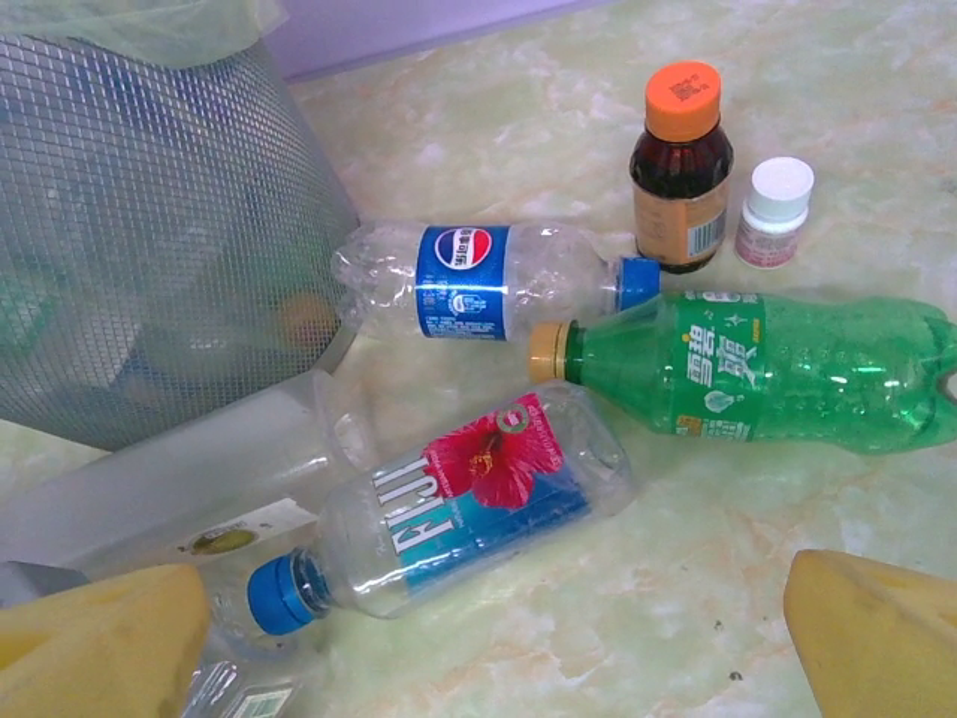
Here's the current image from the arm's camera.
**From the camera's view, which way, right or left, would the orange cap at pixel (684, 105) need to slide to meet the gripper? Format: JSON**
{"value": "left"}

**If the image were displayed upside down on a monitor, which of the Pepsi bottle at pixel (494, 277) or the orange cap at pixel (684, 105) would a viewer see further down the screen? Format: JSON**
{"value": "the orange cap"}

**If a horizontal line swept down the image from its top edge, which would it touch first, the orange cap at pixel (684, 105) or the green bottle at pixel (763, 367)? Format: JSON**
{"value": "the orange cap"}

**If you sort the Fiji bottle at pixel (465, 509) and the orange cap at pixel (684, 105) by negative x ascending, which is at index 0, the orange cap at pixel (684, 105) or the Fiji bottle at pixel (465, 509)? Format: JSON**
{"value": "the orange cap"}

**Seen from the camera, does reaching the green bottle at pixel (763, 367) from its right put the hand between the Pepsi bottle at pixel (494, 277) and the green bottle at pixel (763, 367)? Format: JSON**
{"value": "no"}

